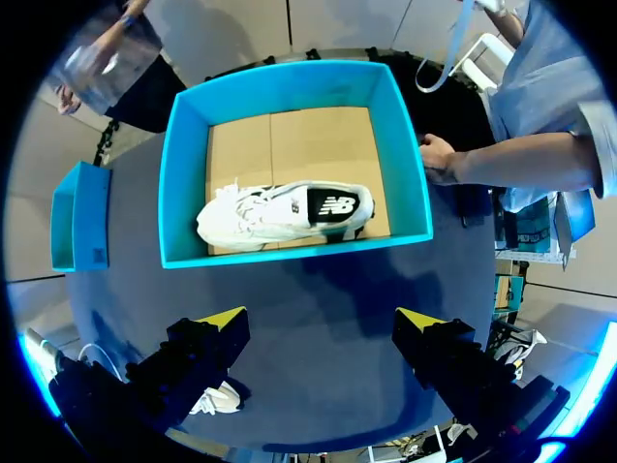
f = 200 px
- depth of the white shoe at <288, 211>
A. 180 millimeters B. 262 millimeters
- B.
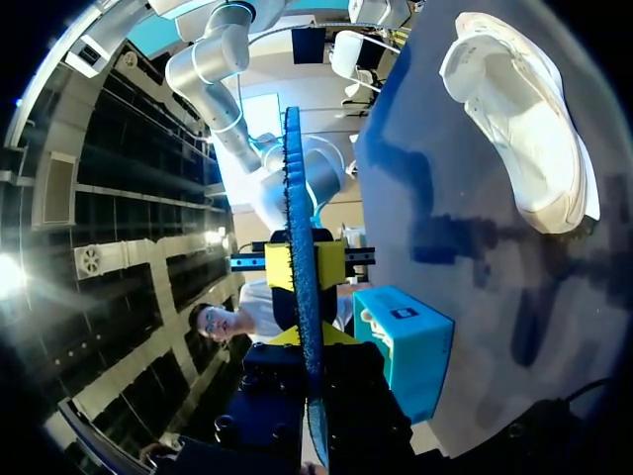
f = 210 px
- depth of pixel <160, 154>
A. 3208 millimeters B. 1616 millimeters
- A.
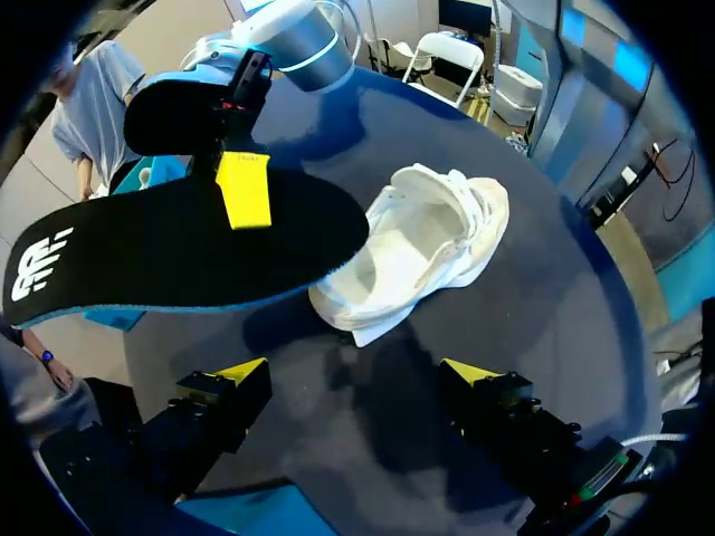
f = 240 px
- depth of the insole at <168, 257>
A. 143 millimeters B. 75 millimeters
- B.
